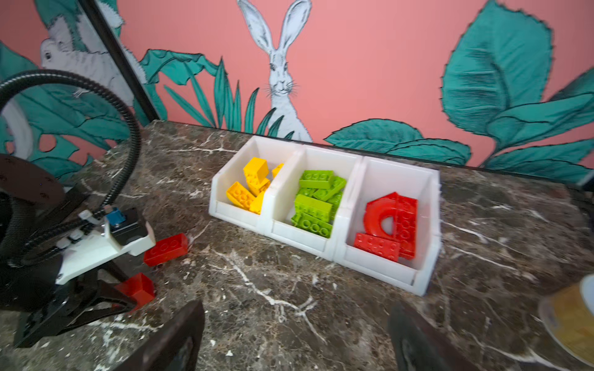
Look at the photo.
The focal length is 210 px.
What distance along the pointing axis separates the jaws from the yellow brick at [256, 168]?
1: 57.3 cm
2: 18.1 cm
3: 32.2 cm
4: 102.1 cm
3
The yellow brick at [256, 168] is to the right of the end effector, true?
1: No
2: Yes
1
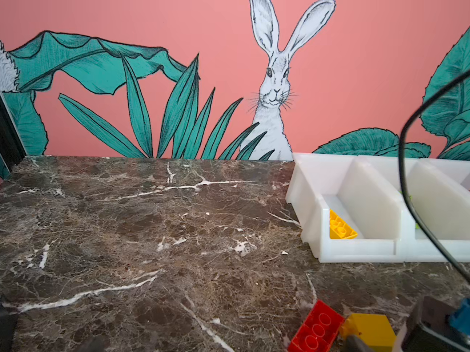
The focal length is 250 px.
What distance along the pointing axis separates the jaws from the yellow square brick at [370, 326]?
1: 6.2 cm
2: 11.2 cm
2
The yellow square brick at [370, 326] is to the right of the end effector, true?
1: No
2: Yes
2
